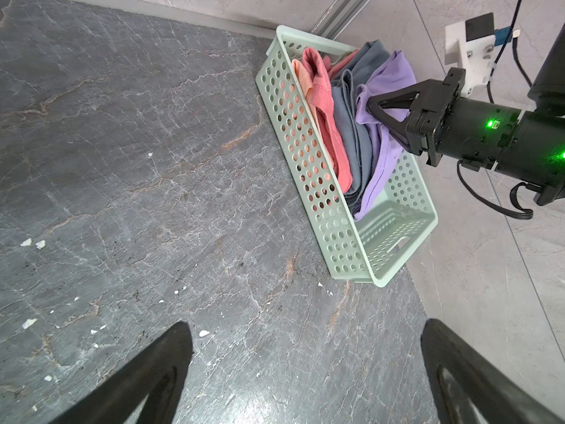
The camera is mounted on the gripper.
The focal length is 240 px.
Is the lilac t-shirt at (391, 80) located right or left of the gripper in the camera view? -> Right
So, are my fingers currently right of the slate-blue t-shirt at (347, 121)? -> Nope
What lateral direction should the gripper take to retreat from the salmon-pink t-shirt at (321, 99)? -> Left
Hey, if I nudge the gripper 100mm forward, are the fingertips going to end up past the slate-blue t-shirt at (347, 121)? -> Nope
